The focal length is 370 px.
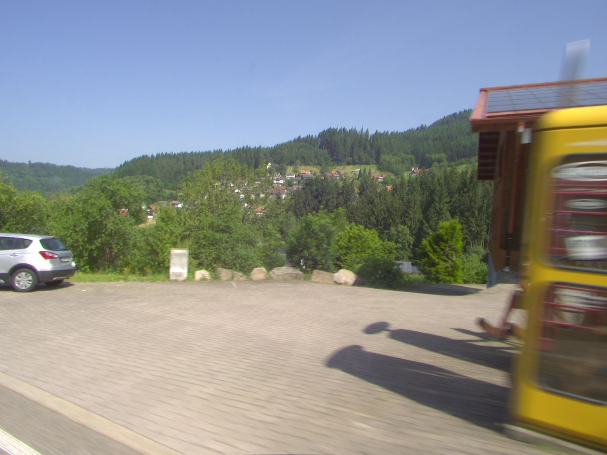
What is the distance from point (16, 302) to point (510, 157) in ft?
56.0

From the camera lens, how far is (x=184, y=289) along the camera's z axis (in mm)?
11019

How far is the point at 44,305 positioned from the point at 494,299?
11892mm

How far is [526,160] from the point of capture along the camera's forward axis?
49.5 ft

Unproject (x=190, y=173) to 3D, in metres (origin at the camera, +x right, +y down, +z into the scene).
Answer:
(-10.73, -4.88, 34.86)

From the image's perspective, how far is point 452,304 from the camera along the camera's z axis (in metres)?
10.4

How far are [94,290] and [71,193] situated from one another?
16.7 meters

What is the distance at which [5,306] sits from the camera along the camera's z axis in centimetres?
786

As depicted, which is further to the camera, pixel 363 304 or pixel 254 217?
pixel 254 217

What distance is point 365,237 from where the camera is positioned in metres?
29.8

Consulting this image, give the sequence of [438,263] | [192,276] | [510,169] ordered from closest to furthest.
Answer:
1. [192,276]
2. [510,169]
3. [438,263]

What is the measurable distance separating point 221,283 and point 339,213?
21447 mm

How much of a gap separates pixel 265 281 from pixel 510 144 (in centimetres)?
1099

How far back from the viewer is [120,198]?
779 inches

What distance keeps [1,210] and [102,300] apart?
18.3 metres

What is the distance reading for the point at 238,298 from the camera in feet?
31.9

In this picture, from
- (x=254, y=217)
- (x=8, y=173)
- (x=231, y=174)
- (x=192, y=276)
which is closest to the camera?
(x=192, y=276)

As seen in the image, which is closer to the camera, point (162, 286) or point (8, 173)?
point (162, 286)

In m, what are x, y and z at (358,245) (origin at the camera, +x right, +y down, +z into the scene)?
(4.22, 1.36, 29.21)

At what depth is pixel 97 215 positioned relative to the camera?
1822 centimetres

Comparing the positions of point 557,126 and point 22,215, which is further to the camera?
point 22,215

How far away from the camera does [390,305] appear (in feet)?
31.8

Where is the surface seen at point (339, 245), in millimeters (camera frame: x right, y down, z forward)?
(2794, 1372, 29507)
